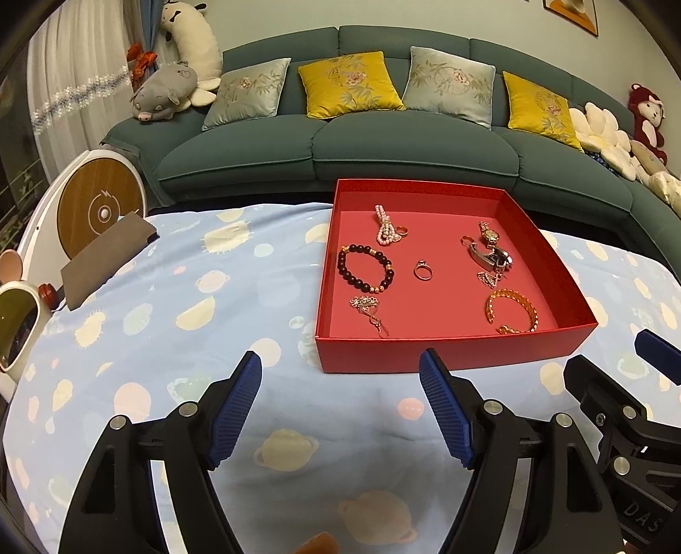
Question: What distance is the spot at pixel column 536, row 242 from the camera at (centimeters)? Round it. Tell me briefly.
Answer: It's about 25 centimeters away.

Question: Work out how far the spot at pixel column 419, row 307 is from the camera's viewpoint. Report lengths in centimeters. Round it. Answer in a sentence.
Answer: The camera is 24 centimeters from the spot at pixel column 419, row 307.

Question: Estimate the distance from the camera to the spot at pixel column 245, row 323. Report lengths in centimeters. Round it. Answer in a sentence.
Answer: The camera is 23 centimeters from the spot at pixel column 245, row 323.

